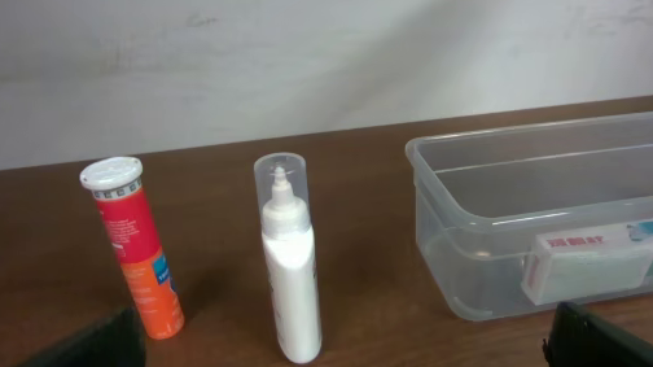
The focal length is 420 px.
<question>To get the white cap at (110, 173) out of the picture by the longest sideways route, do I slide it right or left?</question>
<answer>Right</answer>
<question>Shove the white cap at (110, 173) toward the white bottle at (286, 208): does it go left or right in this picture?</question>
<answer>Right</answer>
<question>Compared with panning left, does panning the camera right carry more or less chance of the container at (522, 183) blocking the middle of the view?</question>
<answer>More</answer>
